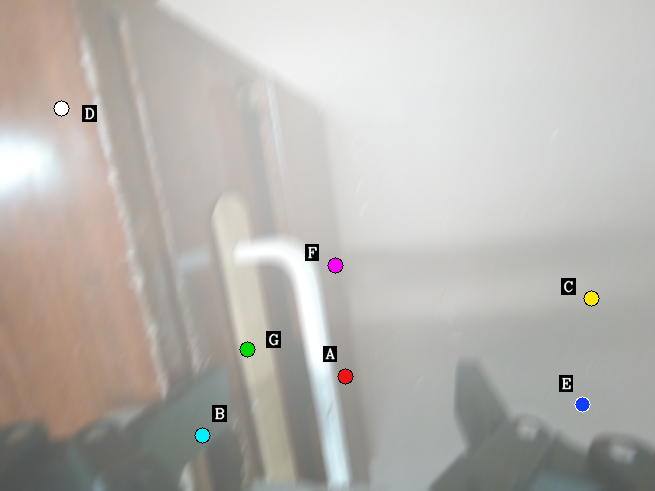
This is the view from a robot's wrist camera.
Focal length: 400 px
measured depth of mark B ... 12.5 centimeters
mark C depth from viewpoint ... 28.8 centimeters
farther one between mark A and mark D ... mark A
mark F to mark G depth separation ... 13.0 centimeters
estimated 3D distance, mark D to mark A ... 23.7 centimeters
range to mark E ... 30.4 centimeters
